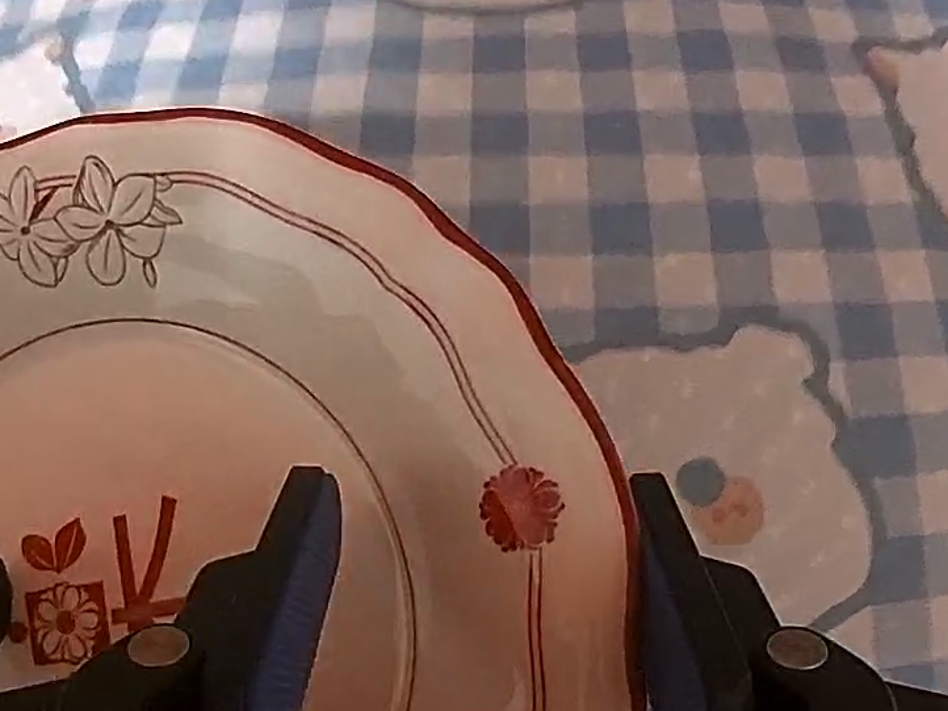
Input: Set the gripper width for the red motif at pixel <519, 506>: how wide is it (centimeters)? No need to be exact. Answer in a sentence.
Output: Edge to edge, the red motif at pixel <519, 506> spans 1 cm.
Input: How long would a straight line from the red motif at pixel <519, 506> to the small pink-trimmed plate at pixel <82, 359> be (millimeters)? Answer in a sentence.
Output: The distance separating the red motif at pixel <519, 506> and the small pink-trimmed plate at pixel <82, 359> is roughly 89 mm.
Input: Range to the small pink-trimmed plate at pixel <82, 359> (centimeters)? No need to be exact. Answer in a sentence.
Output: In camera coordinates, the small pink-trimmed plate at pixel <82, 359> has a depth of 14 cm.
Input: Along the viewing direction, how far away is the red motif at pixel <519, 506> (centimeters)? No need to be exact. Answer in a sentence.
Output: The z-distance from the camera to the red motif at pixel <519, 506> is 11 cm.
